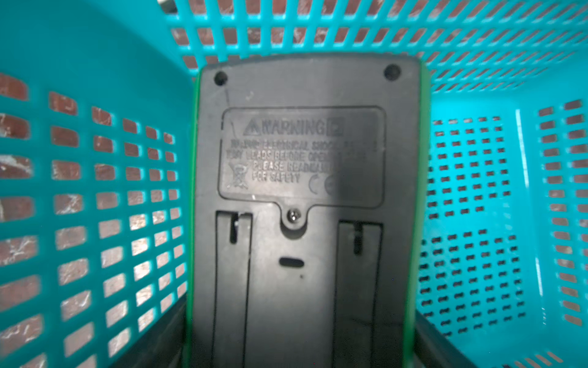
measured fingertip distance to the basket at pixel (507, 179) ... 0.216m
